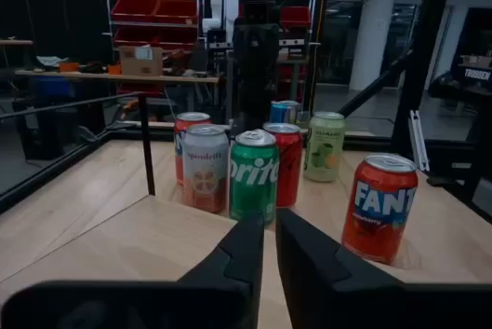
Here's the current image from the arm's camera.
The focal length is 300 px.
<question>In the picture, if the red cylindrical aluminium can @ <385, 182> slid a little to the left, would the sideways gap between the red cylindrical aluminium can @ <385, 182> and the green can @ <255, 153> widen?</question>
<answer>No.</answer>
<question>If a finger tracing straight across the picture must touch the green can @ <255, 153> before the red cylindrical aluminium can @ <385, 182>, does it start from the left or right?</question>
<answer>Left.</answer>
